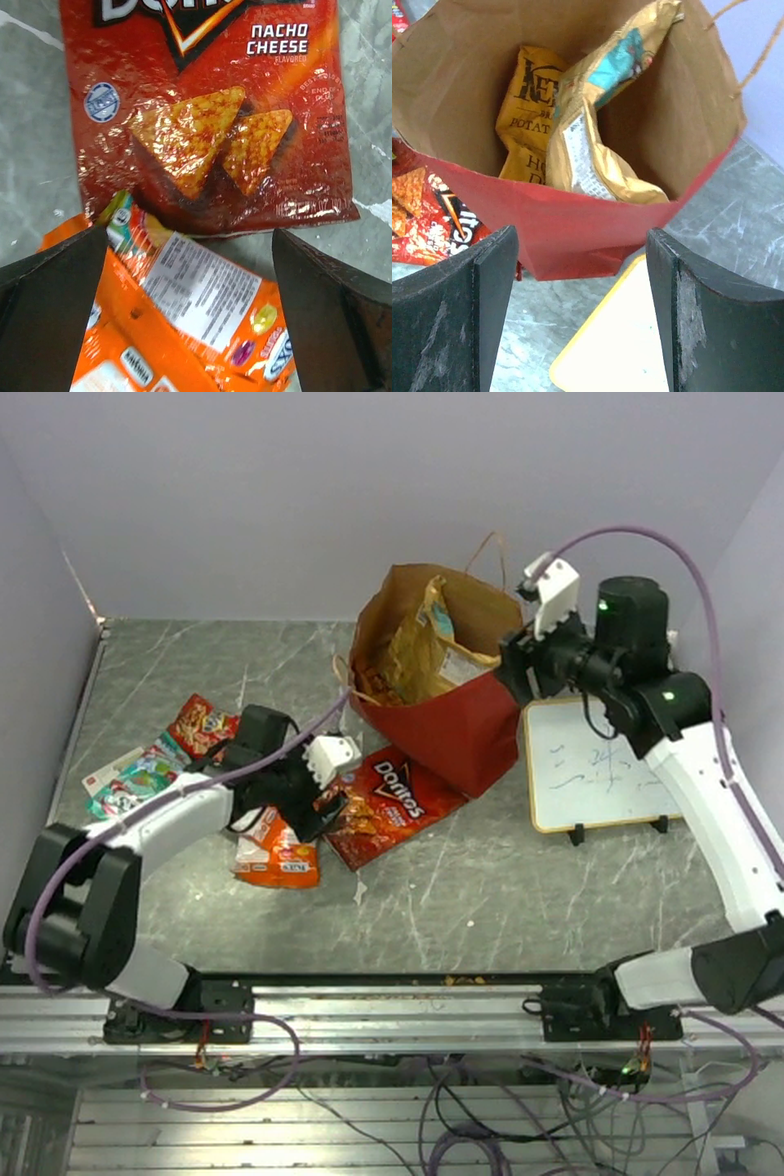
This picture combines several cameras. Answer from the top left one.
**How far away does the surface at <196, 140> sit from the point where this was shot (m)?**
0.189 m

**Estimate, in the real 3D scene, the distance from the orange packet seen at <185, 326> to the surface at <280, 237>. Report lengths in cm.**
8.4 cm

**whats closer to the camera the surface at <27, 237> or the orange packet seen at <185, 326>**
the orange packet seen at <185, 326>

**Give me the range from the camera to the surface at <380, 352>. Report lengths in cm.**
6.0 cm

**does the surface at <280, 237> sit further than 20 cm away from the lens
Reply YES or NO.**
NO

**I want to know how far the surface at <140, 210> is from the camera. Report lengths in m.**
0.196 m

